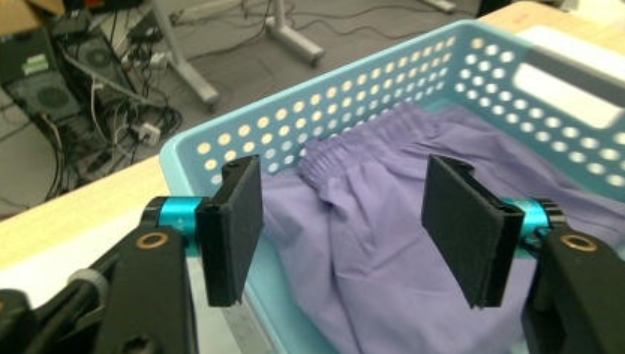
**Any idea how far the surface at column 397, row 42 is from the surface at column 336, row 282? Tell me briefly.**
Roughly 178.9 cm.

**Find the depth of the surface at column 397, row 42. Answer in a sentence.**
It's roughly 174.1 cm from the lens.

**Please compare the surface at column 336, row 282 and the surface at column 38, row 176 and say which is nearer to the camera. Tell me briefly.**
The surface at column 336, row 282.

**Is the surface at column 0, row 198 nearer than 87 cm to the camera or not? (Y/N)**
N

